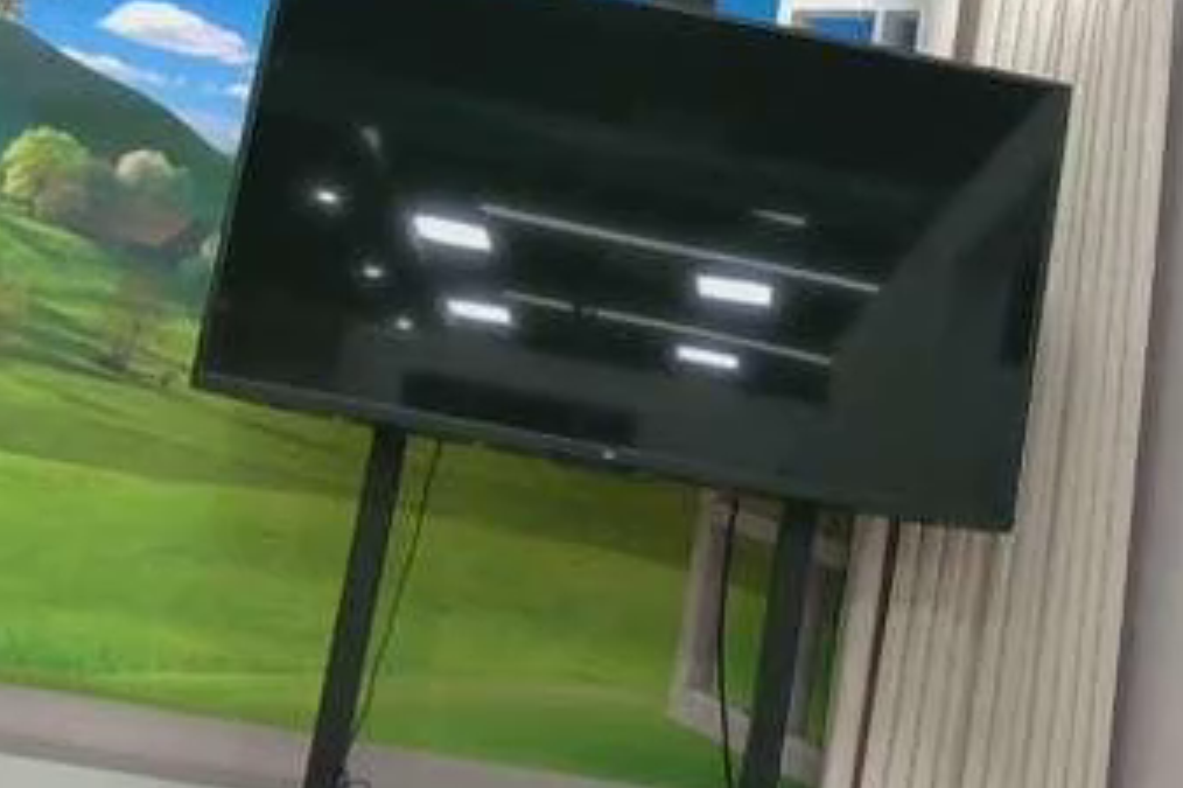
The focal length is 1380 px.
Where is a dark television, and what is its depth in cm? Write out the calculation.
Position in the image: (617, 278)
Edge pixels: (238, 158), (1038, 318)
Size in the image = sqrt((1038 - 238)**2 + (318 - 158)**2) = 816 px
Actual size ~ 95.8 cm
Distance = focal length * actual size / size in the image = 1380 * 95.8 / 816 = 162.0 cm
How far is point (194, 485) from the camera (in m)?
1.763
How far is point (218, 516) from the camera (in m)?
1.763
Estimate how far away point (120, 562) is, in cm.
174.2
